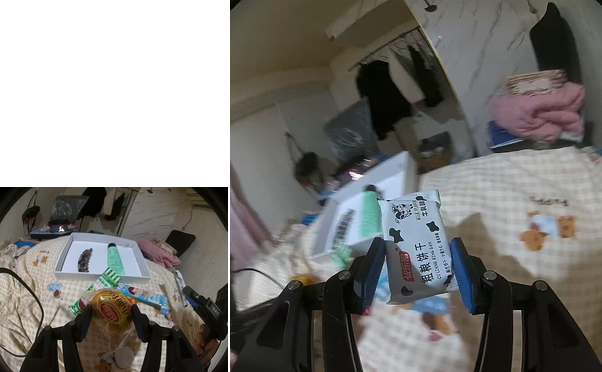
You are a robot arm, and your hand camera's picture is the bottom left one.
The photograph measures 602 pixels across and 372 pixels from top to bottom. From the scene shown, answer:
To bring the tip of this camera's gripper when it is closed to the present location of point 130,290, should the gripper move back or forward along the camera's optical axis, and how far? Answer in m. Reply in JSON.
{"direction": "forward", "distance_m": 0.087}

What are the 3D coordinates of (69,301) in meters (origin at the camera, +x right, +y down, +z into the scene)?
(-0.098, 0.040, 0.183)

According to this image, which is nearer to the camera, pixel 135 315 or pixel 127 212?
pixel 135 315

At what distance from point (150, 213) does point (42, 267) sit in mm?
1366

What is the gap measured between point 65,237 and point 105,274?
295mm

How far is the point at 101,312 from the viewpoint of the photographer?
0.319ft

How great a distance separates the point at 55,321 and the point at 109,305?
0.439ft

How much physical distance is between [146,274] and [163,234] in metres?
1.250

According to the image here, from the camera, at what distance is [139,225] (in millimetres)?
990

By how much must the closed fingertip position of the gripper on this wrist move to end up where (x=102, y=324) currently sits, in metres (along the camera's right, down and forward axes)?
(-0.011, 0.014, -0.034)

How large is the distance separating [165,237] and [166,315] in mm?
1346

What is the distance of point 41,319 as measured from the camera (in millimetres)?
139

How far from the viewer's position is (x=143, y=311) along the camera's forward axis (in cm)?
19.9

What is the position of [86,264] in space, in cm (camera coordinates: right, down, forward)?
(-7.2, -5.6, 23.7)

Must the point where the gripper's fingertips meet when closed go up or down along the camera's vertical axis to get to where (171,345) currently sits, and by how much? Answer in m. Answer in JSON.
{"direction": "down", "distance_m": 0.018}

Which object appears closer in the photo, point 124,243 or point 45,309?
point 45,309

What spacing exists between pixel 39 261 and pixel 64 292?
0.190 m

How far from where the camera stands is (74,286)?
204mm

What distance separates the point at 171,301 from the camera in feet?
0.882

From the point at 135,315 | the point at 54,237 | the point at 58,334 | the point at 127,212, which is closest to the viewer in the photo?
the point at 58,334

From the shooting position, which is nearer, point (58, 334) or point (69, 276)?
point (58, 334)

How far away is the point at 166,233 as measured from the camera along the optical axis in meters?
0.985

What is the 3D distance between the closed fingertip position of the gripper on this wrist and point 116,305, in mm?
35

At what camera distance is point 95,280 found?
19.5cm

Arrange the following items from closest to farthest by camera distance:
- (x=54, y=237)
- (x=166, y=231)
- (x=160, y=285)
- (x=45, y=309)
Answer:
1. (x=45, y=309)
2. (x=160, y=285)
3. (x=54, y=237)
4. (x=166, y=231)

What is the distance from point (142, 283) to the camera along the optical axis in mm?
257

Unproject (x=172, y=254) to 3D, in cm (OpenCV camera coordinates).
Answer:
(55.1, -27.3, 61.9)
